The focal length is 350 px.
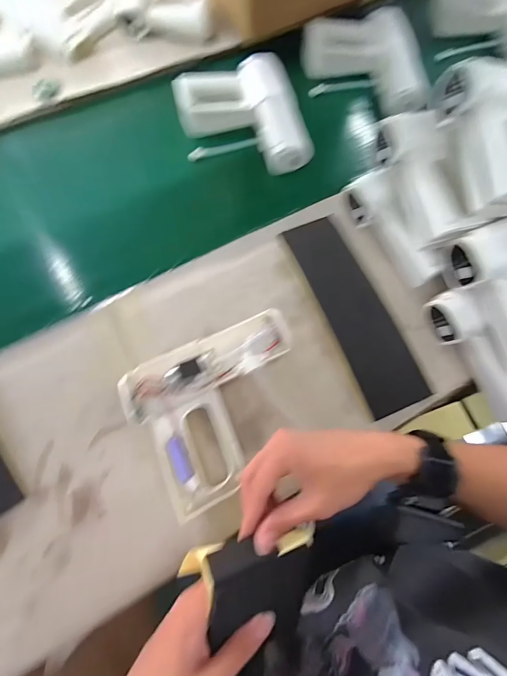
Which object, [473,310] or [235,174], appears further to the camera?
[235,174]

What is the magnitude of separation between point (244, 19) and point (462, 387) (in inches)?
28.38

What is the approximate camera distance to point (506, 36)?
2.161 ft

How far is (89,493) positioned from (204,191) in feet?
1.902

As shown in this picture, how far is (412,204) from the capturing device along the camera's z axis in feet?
1.477

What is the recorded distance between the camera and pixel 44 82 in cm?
59.7

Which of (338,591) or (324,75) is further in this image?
(324,75)

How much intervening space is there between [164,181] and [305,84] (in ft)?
1.092

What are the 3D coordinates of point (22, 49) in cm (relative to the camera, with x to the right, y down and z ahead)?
(-42.6, -53.3, 62.2)

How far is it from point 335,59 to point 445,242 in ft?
1.457

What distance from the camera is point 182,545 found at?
408 mm

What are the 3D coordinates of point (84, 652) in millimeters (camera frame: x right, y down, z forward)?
(-202, 377, 431)

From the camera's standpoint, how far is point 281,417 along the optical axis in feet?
1.462

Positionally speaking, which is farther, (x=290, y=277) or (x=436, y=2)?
(x=436, y=2)

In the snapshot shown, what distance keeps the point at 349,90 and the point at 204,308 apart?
0.515 m

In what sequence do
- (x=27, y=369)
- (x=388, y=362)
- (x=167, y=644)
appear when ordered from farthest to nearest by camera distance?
(x=388, y=362), (x=27, y=369), (x=167, y=644)

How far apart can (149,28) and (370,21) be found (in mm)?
420

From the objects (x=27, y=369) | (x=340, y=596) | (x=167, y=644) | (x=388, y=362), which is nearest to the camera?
(x=167, y=644)

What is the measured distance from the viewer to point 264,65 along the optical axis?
57.6 centimetres

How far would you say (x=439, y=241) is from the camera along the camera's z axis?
43.7 cm

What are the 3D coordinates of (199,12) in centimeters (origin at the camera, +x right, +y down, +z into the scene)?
(-10.3, -61.9, 63.8)

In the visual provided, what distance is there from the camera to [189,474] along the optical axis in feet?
1.352

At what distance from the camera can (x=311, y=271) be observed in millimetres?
559
